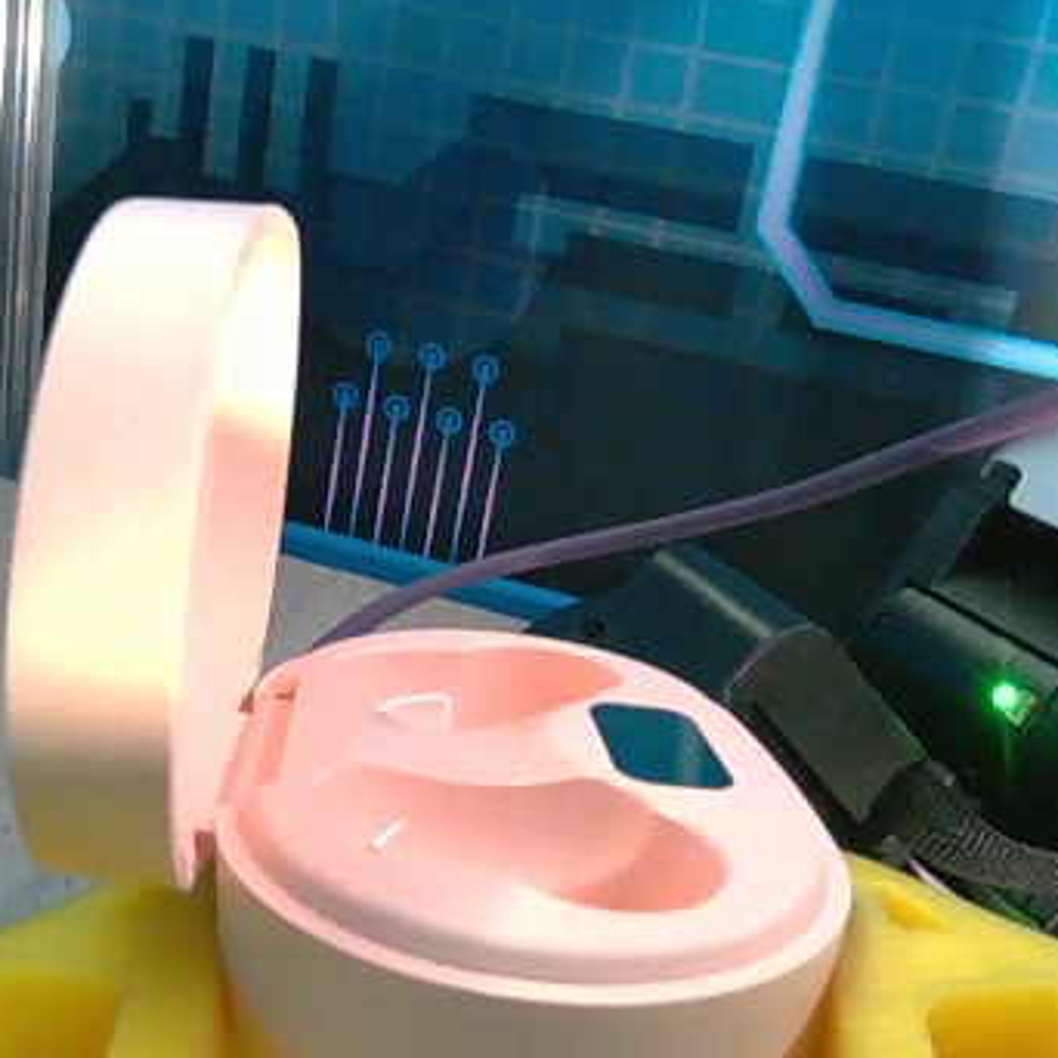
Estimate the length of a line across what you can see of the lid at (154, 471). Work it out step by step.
True size ≈ 3.9 cm
Edge pixels: (107, 875), (186, 202)
Size in the image = sqrt((186 - 107)^2 + (875 - 202)^2) = 678 px
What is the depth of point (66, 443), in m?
0.061
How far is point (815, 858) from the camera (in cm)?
7.0
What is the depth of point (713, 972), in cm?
6.1
